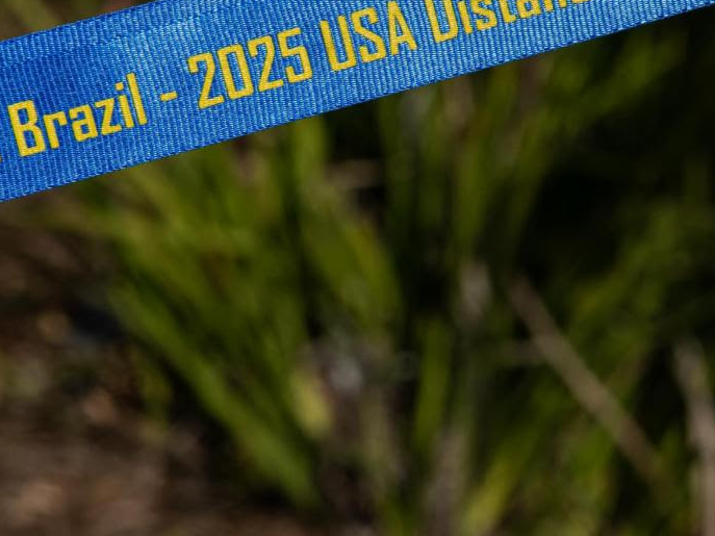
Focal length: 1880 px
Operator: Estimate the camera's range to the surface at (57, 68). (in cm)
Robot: 61.3
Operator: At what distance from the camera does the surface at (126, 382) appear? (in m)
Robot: 0.919
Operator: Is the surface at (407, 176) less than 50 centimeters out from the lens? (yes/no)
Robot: No.
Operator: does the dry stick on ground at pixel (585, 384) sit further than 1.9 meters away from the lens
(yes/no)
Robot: No.
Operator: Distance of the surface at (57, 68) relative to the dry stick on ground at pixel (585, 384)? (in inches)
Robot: 12.8
